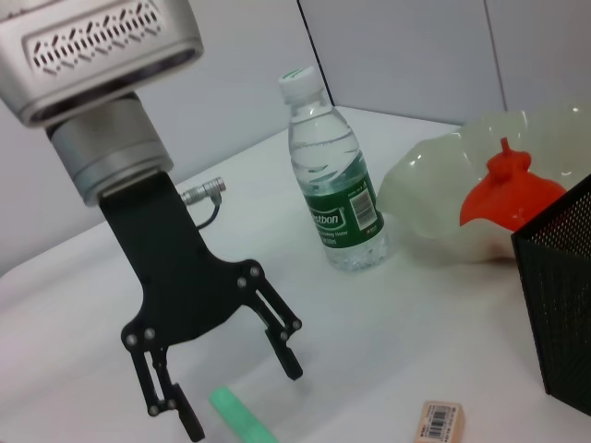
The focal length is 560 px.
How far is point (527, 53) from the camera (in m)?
0.554
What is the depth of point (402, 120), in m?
0.792
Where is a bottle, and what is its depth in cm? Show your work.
Location: (333, 180)
Edge pixels: (296, 70), (364, 268)
Size in pixels = sqrt((364 - 296)**2 + (268 - 70)**2) = 209 px
Physical size ~ 17.7 cm
Distance from the camera = focal length * physical size / size in pixels = 560 * 17.7 / 209 = 47.4 cm
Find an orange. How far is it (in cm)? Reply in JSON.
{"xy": [509, 189], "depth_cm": 41.2}
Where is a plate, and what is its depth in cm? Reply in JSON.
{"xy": [434, 185], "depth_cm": 53.1}
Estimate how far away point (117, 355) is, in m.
0.513
